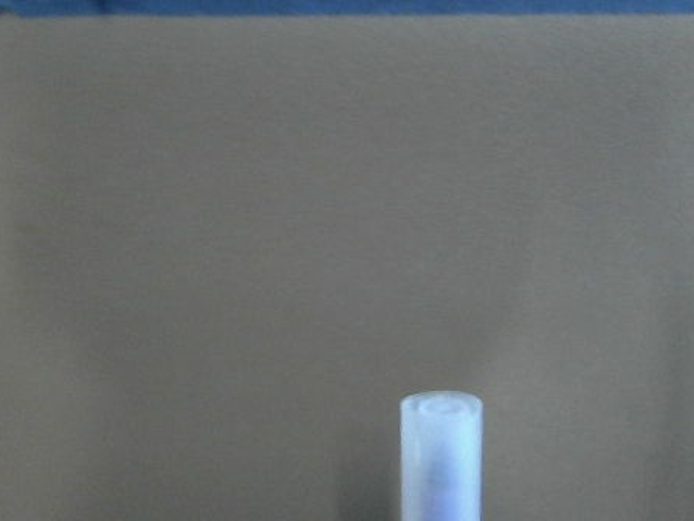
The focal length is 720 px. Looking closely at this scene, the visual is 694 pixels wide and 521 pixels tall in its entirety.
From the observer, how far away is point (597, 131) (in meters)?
0.191

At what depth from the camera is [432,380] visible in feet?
0.661

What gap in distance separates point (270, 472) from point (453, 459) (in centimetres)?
9.2

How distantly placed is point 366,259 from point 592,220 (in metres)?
0.063

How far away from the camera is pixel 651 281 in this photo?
0.194 m

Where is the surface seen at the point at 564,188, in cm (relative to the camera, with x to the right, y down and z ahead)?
(5.9, -2.0, 19.3)

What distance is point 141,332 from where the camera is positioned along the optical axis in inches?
8.09

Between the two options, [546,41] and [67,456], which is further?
[67,456]

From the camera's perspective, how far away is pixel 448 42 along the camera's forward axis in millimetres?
191

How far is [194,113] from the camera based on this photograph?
0.197 m

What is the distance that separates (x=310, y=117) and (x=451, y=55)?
0.041 meters

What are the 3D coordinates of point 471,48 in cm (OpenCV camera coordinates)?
(3.3, -5.6, 19.0)

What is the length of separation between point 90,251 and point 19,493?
0.249 ft

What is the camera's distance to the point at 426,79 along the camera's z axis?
0.630ft

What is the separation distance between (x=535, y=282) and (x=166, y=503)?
0.124m

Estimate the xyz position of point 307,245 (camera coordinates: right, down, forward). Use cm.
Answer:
(-1.1, -0.4, 20.0)

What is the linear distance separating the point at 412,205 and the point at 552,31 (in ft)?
0.192

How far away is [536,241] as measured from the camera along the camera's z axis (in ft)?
0.640

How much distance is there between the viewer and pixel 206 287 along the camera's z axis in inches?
7.98
